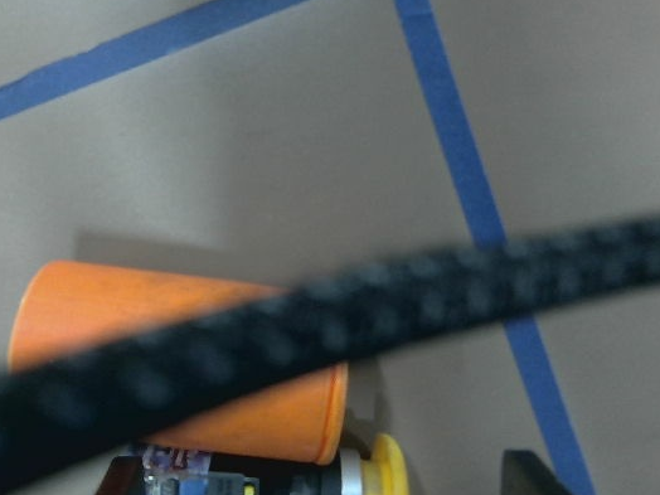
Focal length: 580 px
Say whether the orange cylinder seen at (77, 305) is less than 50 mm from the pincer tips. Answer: nope
